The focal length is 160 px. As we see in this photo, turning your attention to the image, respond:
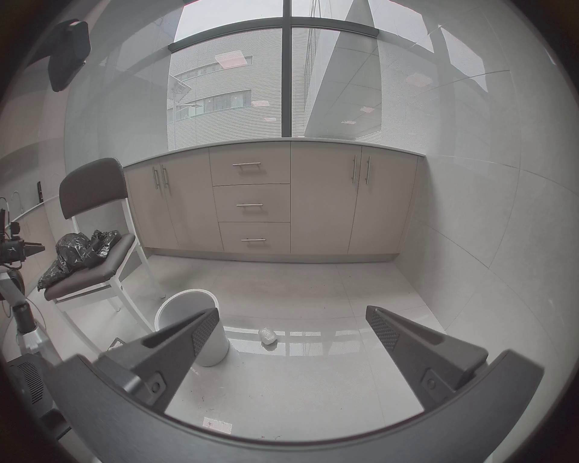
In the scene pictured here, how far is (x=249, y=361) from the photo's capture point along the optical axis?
0.491m

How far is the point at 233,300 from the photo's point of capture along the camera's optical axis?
2.568 ft

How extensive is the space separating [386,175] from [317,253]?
0.623 meters

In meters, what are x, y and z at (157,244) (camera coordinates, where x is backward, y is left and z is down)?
(-1.015, 1.058, 0.106)

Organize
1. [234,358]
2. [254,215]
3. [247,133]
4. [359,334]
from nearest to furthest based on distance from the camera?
1. [234,358]
2. [359,334]
3. [254,215]
4. [247,133]

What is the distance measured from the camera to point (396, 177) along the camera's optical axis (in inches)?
30.18

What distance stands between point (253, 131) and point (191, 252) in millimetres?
1161

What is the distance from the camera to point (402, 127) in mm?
839

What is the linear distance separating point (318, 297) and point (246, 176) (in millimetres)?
770

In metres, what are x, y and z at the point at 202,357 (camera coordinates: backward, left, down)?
(-0.394, 0.297, 0.429)

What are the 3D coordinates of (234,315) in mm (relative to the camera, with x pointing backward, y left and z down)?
(-694, 274, 419)

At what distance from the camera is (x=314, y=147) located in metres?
0.729

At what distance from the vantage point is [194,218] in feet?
3.000

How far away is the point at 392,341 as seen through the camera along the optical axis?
0.060 m

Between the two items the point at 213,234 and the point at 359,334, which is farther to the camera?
the point at 213,234

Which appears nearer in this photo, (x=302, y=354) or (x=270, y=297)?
(x=302, y=354)

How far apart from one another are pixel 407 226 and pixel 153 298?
168.3 centimetres

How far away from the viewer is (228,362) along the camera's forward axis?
0.476 m

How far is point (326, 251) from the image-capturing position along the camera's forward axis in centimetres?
98.4

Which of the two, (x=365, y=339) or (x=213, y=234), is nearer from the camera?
(x=365, y=339)

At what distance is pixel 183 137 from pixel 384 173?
1820mm

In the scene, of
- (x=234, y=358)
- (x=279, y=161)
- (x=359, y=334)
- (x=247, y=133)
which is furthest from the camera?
(x=247, y=133)

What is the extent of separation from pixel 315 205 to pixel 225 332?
789 mm
